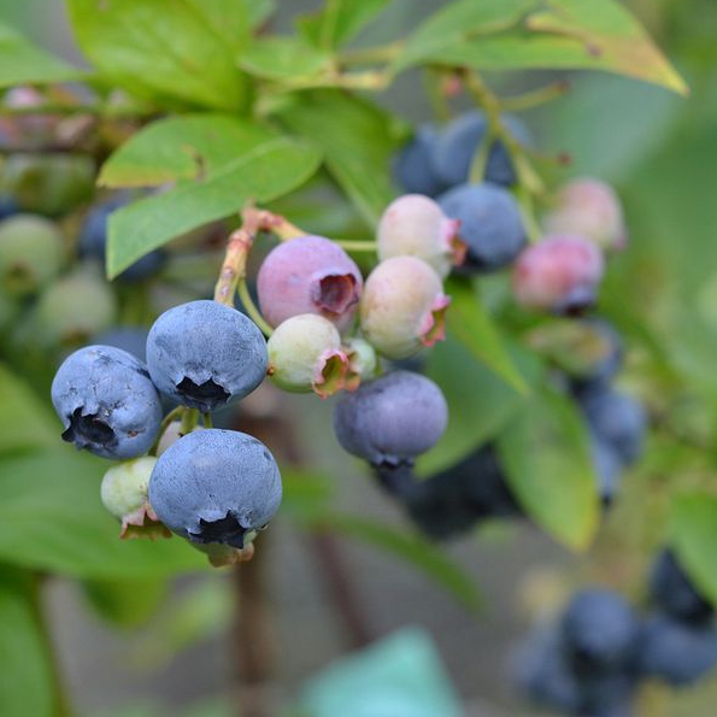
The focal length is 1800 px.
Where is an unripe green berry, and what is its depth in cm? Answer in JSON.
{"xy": [25, 253], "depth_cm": 26.9}
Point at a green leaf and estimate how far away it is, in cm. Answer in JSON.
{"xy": [541, 31], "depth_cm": 26.9}
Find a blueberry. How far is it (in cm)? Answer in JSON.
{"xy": [216, 486], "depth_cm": 20.1}
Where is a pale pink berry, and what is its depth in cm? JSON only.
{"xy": [403, 307], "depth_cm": 22.2}
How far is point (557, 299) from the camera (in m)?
0.263
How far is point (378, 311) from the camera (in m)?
0.222
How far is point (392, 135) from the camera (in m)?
0.277
